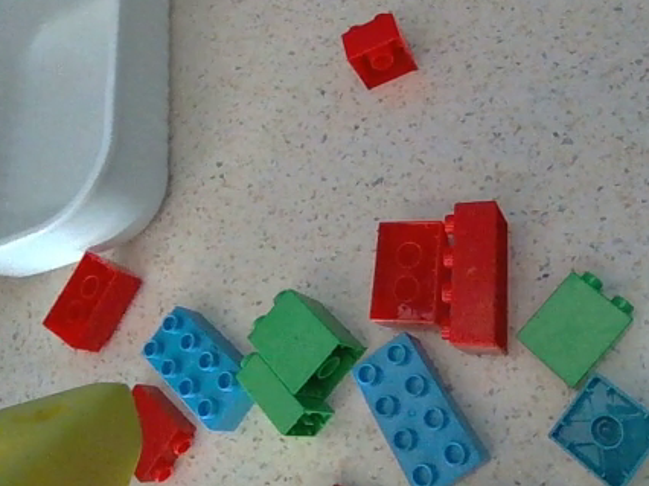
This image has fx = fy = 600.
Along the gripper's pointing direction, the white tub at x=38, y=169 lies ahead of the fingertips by 31cm.
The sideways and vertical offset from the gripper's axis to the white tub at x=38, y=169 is 25cm left and 10cm down.
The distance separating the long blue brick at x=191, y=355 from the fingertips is 24cm.
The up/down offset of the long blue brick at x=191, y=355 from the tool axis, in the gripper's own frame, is 14cm down.
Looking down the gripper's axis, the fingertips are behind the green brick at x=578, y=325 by 13cm.
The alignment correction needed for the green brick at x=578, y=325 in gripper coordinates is 7cm right and 9cm down.
